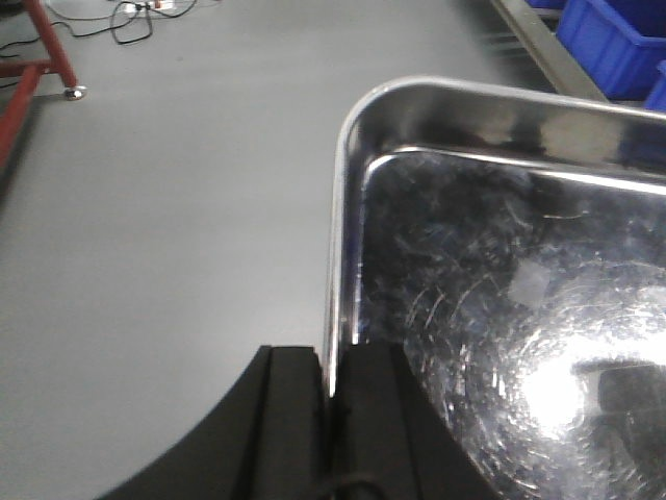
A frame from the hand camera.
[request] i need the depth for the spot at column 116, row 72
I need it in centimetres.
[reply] 209.7 centimetres from the camera.
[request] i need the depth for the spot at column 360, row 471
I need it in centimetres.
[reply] 8.4 centimetres from the camera.
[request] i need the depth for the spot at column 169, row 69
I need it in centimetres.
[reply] 212.7 centimetres from the camera.
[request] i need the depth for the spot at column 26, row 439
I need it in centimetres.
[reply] 113.9 centimetres from the camera.
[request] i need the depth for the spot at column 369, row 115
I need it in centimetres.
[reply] 20.9 centimetres from the camera.
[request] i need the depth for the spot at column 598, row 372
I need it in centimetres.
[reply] 18.7 centimetres from the camera.
